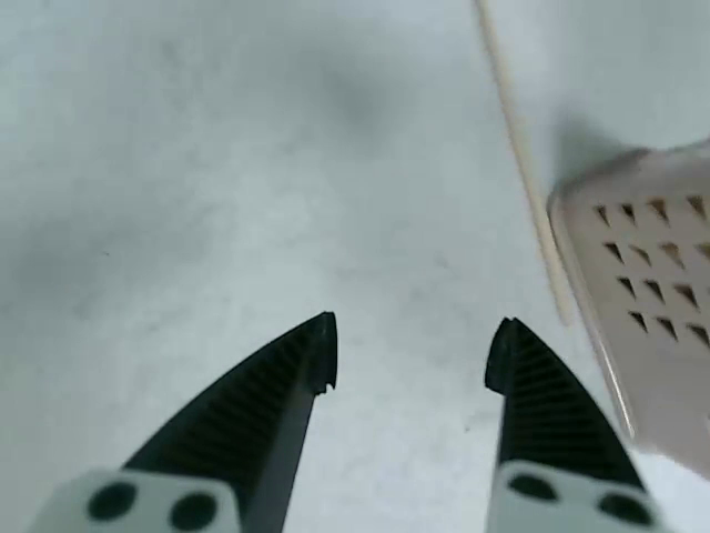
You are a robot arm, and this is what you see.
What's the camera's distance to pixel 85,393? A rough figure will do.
0.21 m
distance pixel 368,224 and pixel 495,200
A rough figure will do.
0.07 m
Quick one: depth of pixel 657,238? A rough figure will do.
0.20 m
